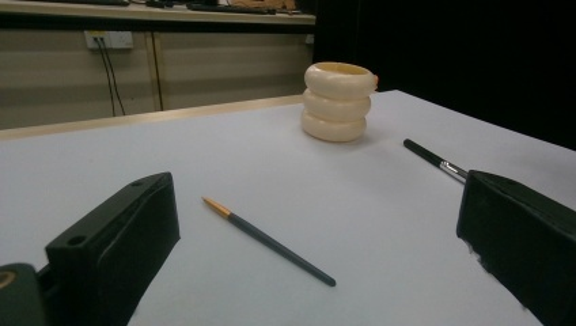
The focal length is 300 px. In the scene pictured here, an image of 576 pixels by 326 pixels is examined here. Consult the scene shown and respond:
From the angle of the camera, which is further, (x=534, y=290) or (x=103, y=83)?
(x=103, y=83)

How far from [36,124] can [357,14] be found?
5.051 feet

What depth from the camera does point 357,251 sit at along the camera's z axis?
253mm

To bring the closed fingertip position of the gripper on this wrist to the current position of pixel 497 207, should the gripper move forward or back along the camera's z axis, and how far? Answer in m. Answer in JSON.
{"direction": "back", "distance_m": 0.037}

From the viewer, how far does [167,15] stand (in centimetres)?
117.6

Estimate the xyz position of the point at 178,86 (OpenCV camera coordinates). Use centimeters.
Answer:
(-57.8, -40.7, 155.1)

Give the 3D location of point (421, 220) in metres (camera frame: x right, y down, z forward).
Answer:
(0.135, 0.058, 0.297)

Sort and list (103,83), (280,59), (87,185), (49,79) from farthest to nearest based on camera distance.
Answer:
(280,59) > (103,83) > (49,79) > (87,185)

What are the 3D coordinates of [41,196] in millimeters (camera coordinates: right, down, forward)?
(-236, 32, 280)

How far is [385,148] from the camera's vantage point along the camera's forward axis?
43.7cm

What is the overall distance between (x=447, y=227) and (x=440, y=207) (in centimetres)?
3.4

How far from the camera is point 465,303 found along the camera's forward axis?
21.7 cm

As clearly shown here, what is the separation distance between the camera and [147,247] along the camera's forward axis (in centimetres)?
7.4

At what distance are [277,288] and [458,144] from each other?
40.0 centimetres

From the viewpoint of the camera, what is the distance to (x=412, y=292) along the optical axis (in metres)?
0.221

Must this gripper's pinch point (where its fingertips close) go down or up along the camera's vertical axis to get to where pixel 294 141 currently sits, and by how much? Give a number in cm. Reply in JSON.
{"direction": "up", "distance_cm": 3.9}

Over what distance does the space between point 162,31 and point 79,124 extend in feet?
2.312

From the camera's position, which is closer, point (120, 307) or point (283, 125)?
point (120, 307)

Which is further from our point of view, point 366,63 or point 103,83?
point 366,63

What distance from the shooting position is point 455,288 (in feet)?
0.748

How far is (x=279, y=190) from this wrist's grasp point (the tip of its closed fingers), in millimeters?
210

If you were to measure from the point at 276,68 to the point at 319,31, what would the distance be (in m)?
0.445

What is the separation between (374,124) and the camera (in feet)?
1.697

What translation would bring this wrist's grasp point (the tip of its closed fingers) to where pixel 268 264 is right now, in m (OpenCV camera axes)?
(-0.025, 0.073, 0.121)

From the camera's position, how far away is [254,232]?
257 mm

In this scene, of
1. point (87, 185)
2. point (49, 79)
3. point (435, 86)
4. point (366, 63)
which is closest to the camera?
point (87, 185)

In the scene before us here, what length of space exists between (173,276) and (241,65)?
1.631m
